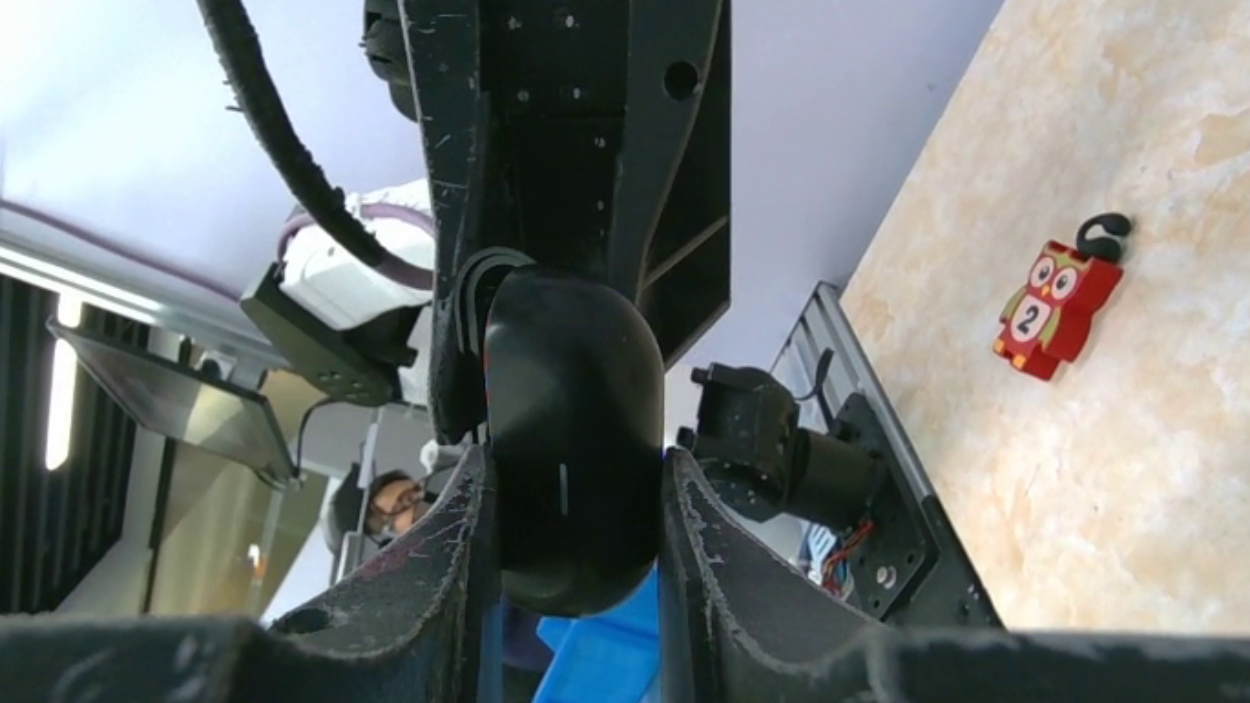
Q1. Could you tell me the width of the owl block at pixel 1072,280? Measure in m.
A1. Somewhere near 0.046 m.

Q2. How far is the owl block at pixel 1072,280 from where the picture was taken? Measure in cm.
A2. It's roughly 41.1 cm from the lens.

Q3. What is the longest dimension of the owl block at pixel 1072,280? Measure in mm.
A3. That's around 68 mm.

